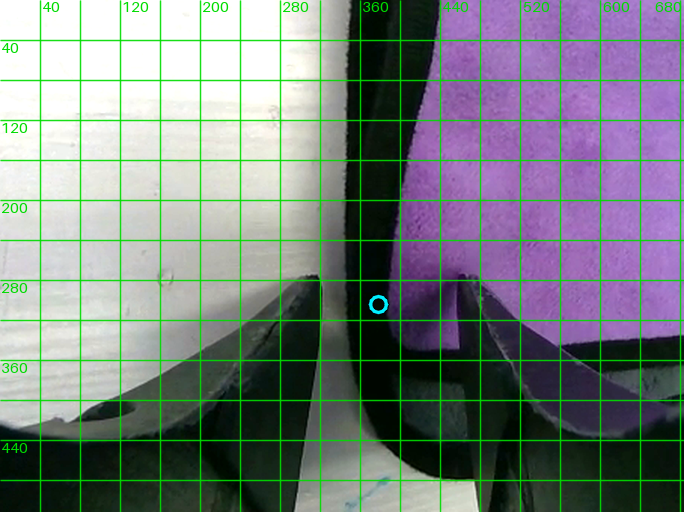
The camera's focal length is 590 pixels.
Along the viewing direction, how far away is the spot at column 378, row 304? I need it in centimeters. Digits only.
14.6
